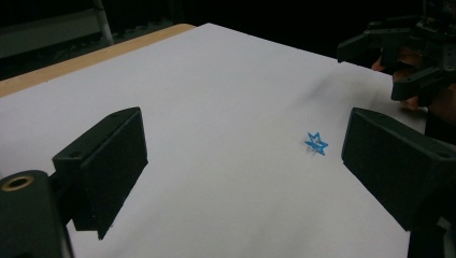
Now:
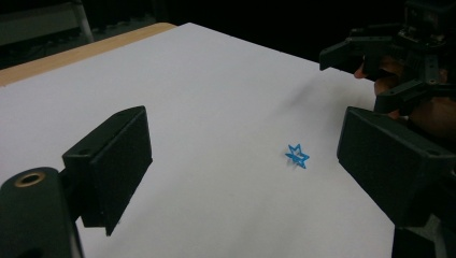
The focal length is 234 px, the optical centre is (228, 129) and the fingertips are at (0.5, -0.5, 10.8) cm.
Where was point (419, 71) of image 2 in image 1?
[438, 60]
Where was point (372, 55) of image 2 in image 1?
[390, 47]
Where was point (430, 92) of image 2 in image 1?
[448, 79]
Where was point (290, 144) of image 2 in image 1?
[309, 132]
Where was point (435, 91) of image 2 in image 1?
[452, 78]
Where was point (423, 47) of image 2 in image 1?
[441, 37]
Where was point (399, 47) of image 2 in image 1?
[417, 38]
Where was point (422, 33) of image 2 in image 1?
[440, 23]
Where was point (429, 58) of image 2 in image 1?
[447, 47]
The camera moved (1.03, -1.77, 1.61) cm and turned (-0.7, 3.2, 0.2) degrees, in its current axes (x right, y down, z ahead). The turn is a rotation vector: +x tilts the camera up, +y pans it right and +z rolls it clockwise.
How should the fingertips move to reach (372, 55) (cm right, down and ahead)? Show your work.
Same point in image 1: (390, 47)
Lens distortion: small
Corrected for the turn = (390, 47) rotated by (0.7, -3.2, -0.2) degrees = (372, 46)
Shift in y = 46 - 55 = -9 px, too small to triangulate
Depth: about 28.1 cm
Right of the camera: about 17.5 cm
Down from the camera: about -9.0 cm
Offset = (right, down, depth) - fingertips = (17.5, -9.0, 28.1) - (0.5, -0.5, 10.8) = (17.0, -8.5, 17.3) cm
Between the fingers? no
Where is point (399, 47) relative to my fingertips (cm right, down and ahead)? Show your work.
Same point in image 1: (417, 38)
Lens distortion: small
Corrected for the turn = (417, 38) rotated by (0.7, -3.2, -0.2) degrees = (397, 38)
Shift in y = 38 - 47 = -9 px, too small to triangulate
Depth: about 26.0 cm
Right of the camera: about 19.3 cm
Down from the camera: about -9.2 cm
Offset = (right, down, depth) - fingertips = (19.3, -9.2, 26.0) - (0.5, -0.5, 10.8) = (18.8, -8.7, 15.2) cm
Between the fingers? no
